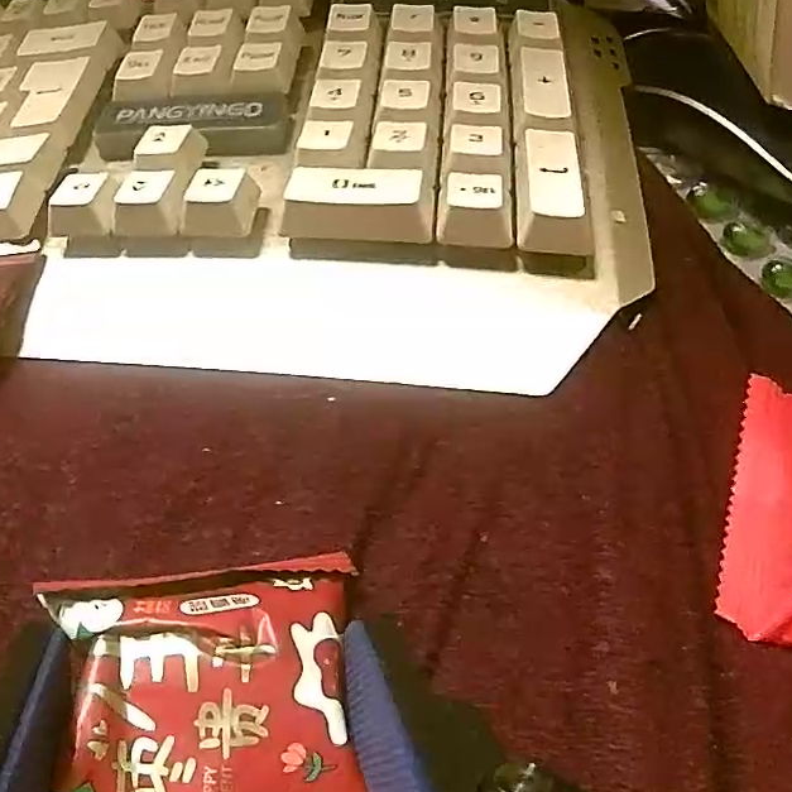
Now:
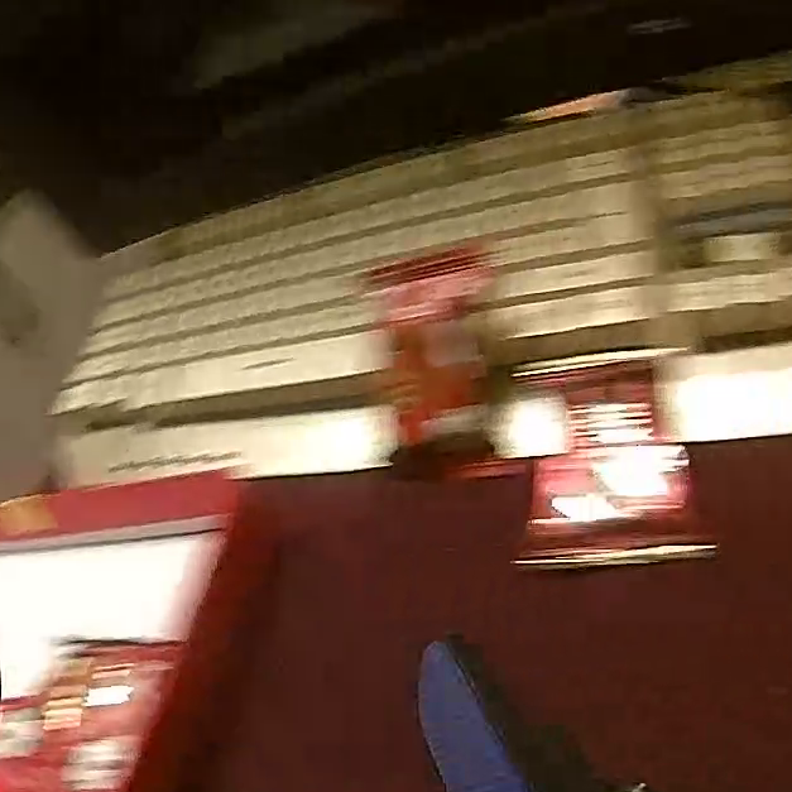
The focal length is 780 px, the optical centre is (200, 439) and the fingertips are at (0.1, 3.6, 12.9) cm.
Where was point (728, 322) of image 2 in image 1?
[129, 226]
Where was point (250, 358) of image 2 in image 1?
out of view
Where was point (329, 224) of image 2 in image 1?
out of view
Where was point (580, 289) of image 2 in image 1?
out of view
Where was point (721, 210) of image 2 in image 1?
[179, 98]
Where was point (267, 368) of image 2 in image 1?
out of view
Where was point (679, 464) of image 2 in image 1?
out of view
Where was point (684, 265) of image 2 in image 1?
[102, 155]
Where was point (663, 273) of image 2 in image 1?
[61, 160]
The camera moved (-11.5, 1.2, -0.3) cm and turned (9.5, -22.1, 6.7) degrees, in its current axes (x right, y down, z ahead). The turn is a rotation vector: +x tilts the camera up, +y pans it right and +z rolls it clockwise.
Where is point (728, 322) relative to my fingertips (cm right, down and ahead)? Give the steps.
Match in image 1: (129, 226)
Lens distortion: too large to triangulate
Depth ≈ 19.7 cm
Right of the camera ≈ 16.2 cm
Down from the camera ≈ -3.6 cm
Offset = (right, down, depth) - fingertips = (16.2, -3.6, 19.7) - (0.1, 3.6, 12.9) = (16.1, -7.2, 6.8) cm
Between the fingers? no
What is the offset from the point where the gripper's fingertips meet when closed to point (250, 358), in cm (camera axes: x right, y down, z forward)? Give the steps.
Match in image 1: out of view, so can't triangulate
Depth ≈ 32.0 cm
Right of the camera = (x - centre x) · depth / focal length = (250 - 200) · 32.0 / 780 = 2.1 cm
Down from the camera = (y - centre y) · depth / focal length = (358 - 439) · 32.0 / 780 = -3.3 cm
Offset = (right, down, depth) - fingertips = (2.1, -3.3, 32.0) - (0.1, 3.6, 12.9) = (2.0, -6.9, 19.1) cm
Between the fingers? no
